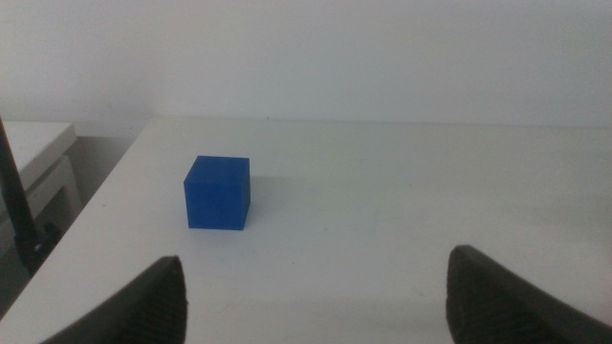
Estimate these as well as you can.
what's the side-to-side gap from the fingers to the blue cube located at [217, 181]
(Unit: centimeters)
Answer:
Looks like 8.2 centimeters left.
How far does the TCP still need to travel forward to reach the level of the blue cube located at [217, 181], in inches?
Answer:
Around 10.1 inches forward.
